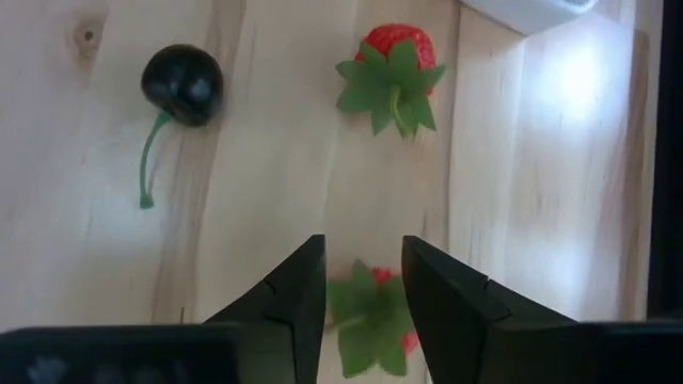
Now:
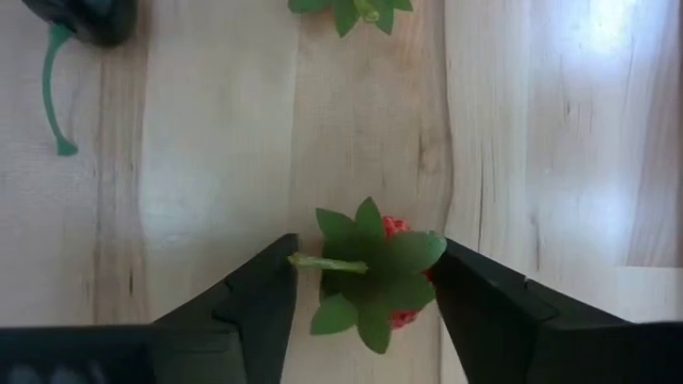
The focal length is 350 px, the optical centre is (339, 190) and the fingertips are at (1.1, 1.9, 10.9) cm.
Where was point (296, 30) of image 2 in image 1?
[338, 121]
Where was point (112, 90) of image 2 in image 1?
[189, 158]
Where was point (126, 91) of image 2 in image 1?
[199, 159]
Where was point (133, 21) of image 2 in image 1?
[218, 109]
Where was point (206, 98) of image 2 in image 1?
[261, 169]
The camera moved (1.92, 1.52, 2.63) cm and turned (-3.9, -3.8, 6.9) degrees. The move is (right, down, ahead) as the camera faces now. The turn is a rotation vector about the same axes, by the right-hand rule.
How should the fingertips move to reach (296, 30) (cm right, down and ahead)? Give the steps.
Same point in image 1: (338, 121)
Lens distortion: small
Corrected for the turn = (338, 121) rotated by (3.9, 3.8, -6.9) degrees = (351, 95)
Parallax in y = 95 - 30 = 65 px
Pixels from centre = 95 - 190 = -95 px
Depth = (focal length * move down - pixels from centre * move ahead) / parallax = (350 * 1.52 - (-95) * 2.63) / 65 = (532 - (-249.85)) / 65 = 781.85 / 65 = 12.0 cm
Right of the camera = (x - centre x) * depth / focal length = (296 - 339) * 12.0 / 350 = -1.5 cm
Down from the camera = (y - centre y) * depth / focal length = (30 - 190) * 12.0 / 350 = -5.5 cm
From the fingertips = (right, down, depth) - fingertips = (-1.5, -5.5, 12.0) - (1.1, 1.9, 10.9) = (-2.6, -7.4, 1.1) cm
Between the fingers? no
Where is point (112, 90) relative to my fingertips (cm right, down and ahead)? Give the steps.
Same point in image 1: (189, 158)
Lens distortion: small
Corrected for the turn = (189, 158) rotated by (3.9, 3.8, -6.9) degrees = (211, 152)
Parallax in x = 211 - 112 = 99 px
Pixels from centre = 211 - 339 = -128 px
Depth = (focal length * move right - pixels from centre * move ahead) / parallax = (350 * 1.92 - (-128) * 2.63) / 99 = (672 - (-336.64)) / 99 = 1008.64 / 99 = 10.2 cm
Right of the camera = (x - centre x) * depth / focal length = (112 - 339) * 10.2 / 350 = -6.6 cm
Down from the camera = (y - centre y) * depth / focal length = (90 - 190) * 10.2 / 350 = -2.9 cm
From the fingertips = (right, down, depth) - fingertips = (-6.6, -2.9, 10.2) - (1.1, 1.9, 10.9) = (-7.7, -4.8, -0.7) cm
Between the fingers? no
